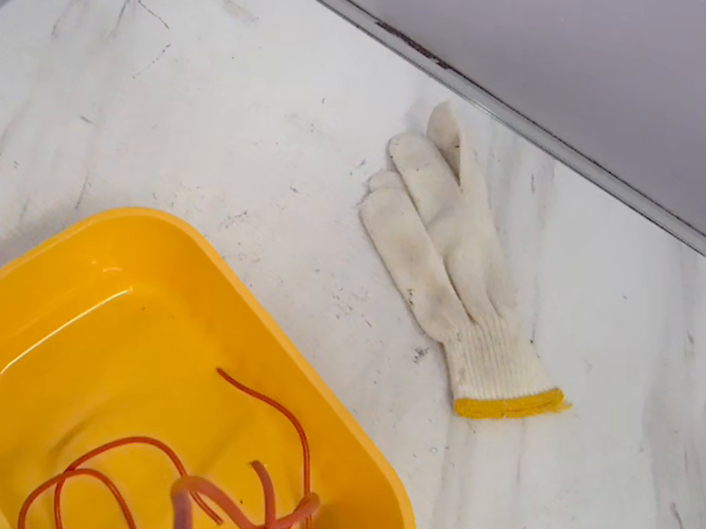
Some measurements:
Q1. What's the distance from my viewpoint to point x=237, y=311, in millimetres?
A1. 339 mm

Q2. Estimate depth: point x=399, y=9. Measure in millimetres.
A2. 614 mm

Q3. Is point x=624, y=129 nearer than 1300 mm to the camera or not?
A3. Yes

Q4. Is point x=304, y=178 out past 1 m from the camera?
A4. No

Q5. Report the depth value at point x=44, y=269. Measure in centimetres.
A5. 32.3 cm

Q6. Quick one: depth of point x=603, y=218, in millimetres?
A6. 508 mm

